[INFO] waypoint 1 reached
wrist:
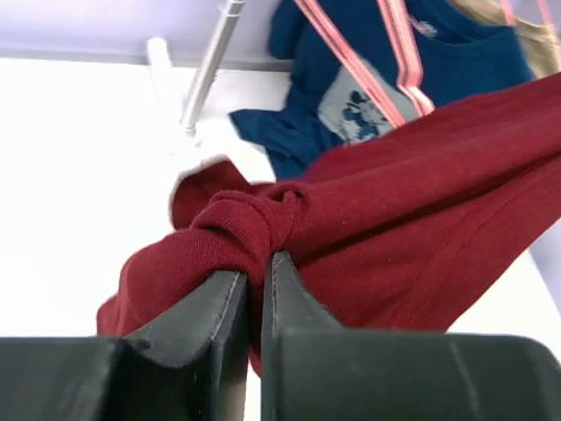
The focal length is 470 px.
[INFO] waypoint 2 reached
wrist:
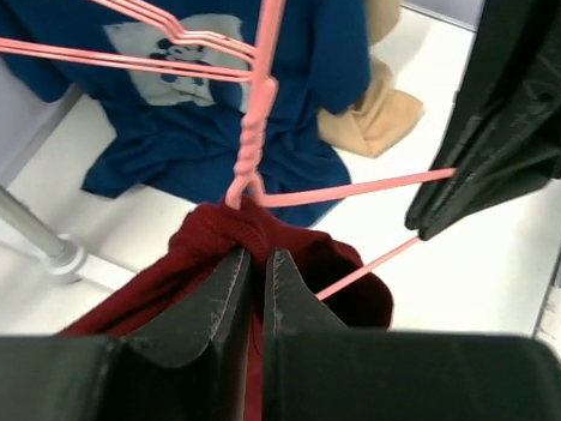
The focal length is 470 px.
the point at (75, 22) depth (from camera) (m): 0.546
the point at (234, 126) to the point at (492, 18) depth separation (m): 0.436
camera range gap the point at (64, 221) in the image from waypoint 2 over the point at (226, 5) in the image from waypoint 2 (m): 0.098
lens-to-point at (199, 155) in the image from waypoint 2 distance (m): 0.645
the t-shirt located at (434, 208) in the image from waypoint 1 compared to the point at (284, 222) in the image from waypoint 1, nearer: point at (284, 222) in the image from waypoint 1
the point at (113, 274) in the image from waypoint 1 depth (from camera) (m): 0.591
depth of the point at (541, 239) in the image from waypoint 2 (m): 0.600
